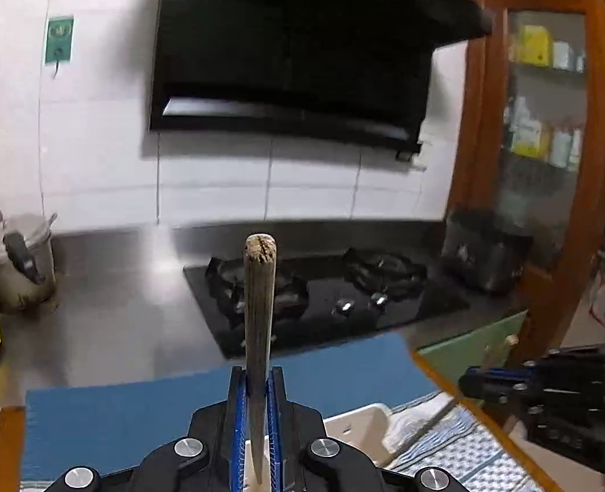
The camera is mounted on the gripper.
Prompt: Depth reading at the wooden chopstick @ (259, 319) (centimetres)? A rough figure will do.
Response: ~9 centimetres

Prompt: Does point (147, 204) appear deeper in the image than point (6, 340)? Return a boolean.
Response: True

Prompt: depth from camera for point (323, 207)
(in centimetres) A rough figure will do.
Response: ~118 centimetres

